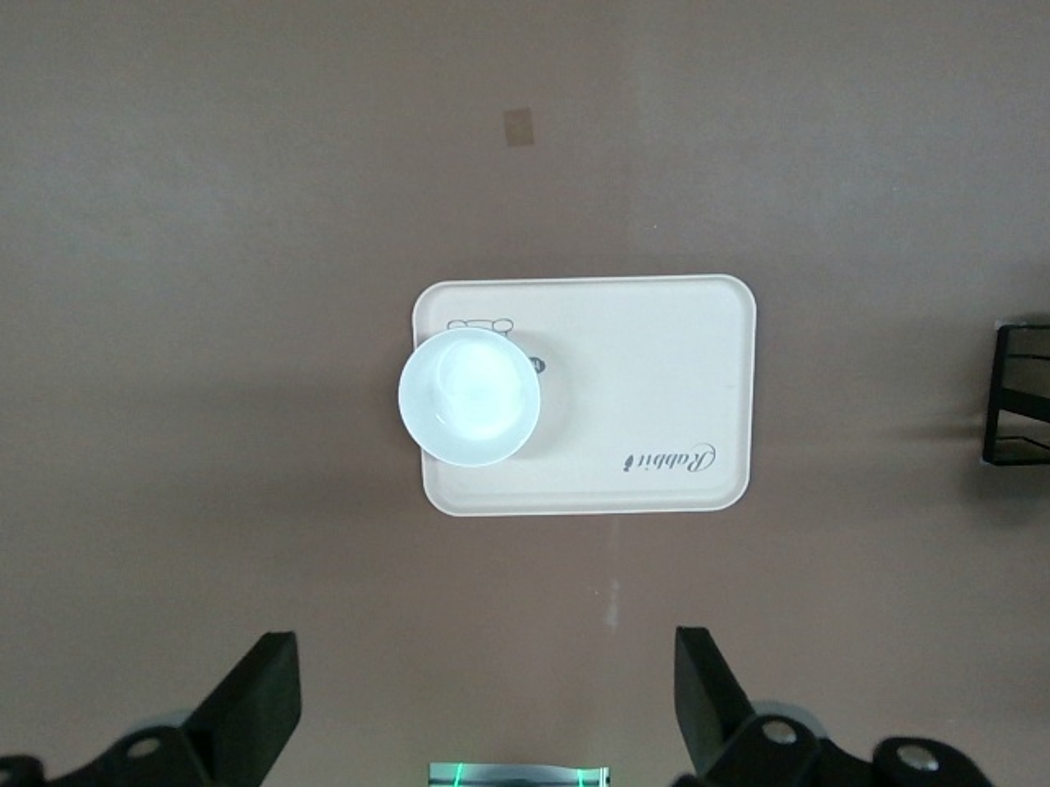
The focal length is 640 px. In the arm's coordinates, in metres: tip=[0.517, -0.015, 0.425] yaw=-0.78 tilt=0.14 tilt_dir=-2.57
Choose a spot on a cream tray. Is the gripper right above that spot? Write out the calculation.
Cream tray: pixel (657, 353)
Where the gripper would land: (530, 375)
Gap right in the image ~ 0.114 m
Gap up in the image ~ 0.009 m
Image right, in the arm's axes = (cos(yaw), sin(yaw)) = (cos(-0.78), sin(-0.78)) = (0.711, -0.703)
Image up, in the arm's axes = (-sin(yaw), cos(yaw)) = (0.703, 0.711)
Move = gap right * image right + gap up * image up = 0.114 * (0.711, -0.703) + 0.009 * (0.703, 0.711) = (0.087, -0.074) m
New position = tip + move = (0.517, -0.015) + (0.087, -0.074) = (0.604, -0.089) m
Distance to move = sqrt(0.087**2 + (-0.074)**2) = 0.114 m
Lined up (within 0.02 m)? 0.114 >= 0.02, so no
